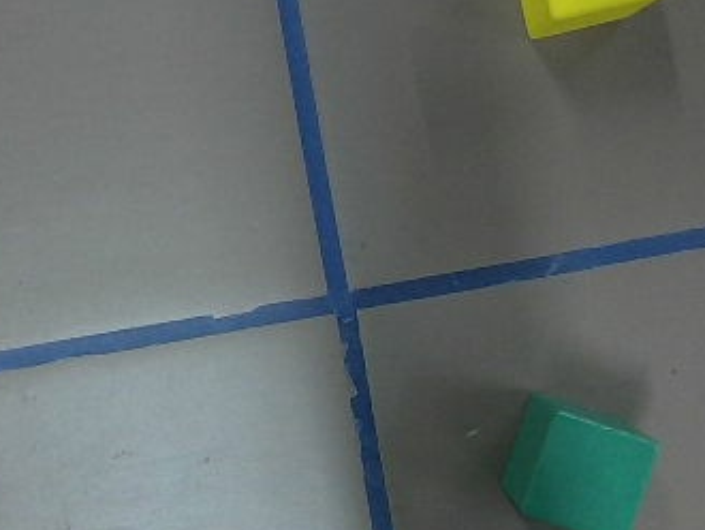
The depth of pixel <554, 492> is 43.4cm.
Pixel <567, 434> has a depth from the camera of 43.4cm.
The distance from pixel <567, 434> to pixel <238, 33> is 23.8cm.
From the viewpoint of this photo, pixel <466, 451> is 48.3cm away.
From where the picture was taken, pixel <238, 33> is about 46.8cm away.
